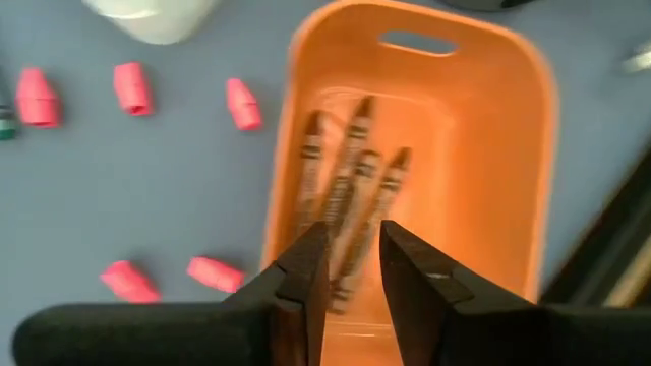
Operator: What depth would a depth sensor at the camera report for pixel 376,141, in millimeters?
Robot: approx. 171 millimetres
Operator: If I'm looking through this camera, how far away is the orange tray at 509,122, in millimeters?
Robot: approx. 143 millimetres
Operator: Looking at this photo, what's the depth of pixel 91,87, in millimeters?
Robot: approx. 153 millimetres
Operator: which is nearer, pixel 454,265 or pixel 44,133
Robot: pixel 454,265
